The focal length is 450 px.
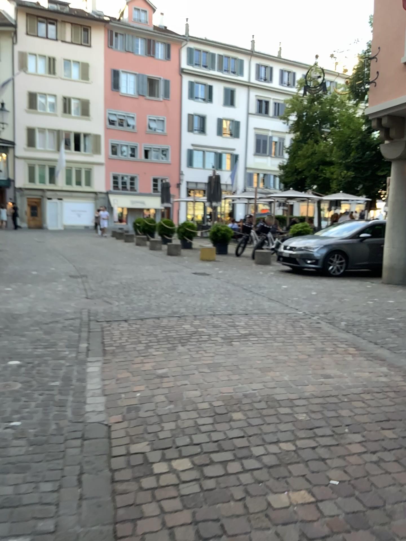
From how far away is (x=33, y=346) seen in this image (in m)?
4.46

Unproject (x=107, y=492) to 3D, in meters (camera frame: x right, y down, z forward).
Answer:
(-0.45, 1.08, 2.15)

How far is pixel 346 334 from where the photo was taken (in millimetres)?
4965

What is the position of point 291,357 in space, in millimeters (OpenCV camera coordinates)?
(814, 841, 4125)

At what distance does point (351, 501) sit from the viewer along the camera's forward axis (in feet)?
6.68

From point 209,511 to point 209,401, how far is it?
1.16m

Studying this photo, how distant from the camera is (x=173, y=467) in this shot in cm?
233

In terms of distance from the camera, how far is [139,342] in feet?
15.2

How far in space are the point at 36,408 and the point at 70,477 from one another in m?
0.91

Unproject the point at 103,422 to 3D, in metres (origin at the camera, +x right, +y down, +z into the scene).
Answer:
(-0.62, 0.99, 2.85)

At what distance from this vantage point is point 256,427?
2750 millimetres

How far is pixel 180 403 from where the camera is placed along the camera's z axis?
310cm

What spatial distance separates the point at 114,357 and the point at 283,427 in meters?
1.91

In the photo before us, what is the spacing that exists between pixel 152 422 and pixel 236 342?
6.32ft

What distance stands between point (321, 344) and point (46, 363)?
2622 mm

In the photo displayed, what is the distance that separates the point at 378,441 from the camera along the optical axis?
101 inches

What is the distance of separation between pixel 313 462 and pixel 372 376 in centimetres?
151

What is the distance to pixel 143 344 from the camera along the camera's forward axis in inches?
180
